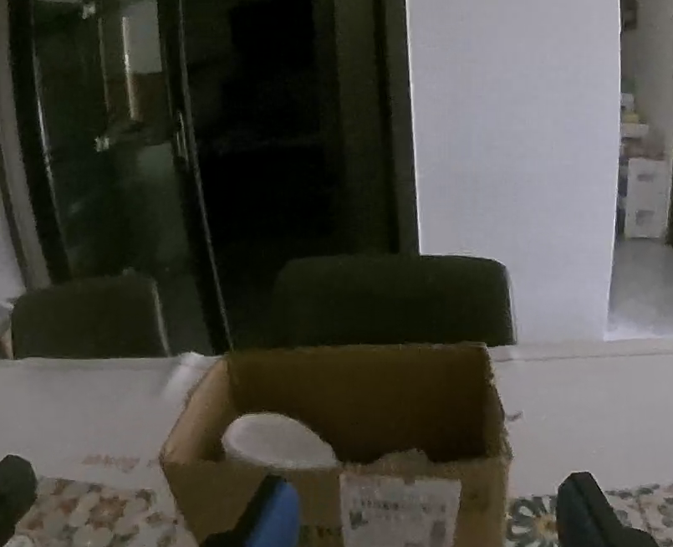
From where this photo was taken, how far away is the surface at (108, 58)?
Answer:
roughly 1612 mm
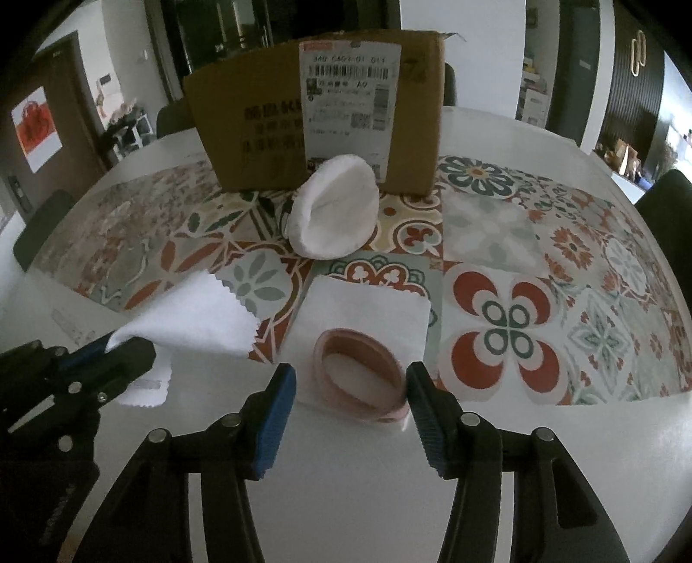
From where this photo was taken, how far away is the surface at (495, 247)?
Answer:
roughly 189 mm
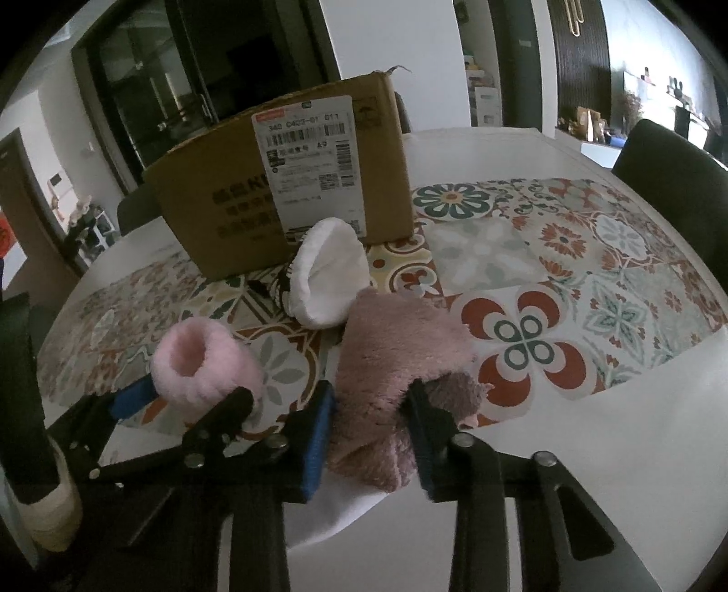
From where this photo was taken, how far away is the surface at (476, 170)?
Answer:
roughly 340 mm
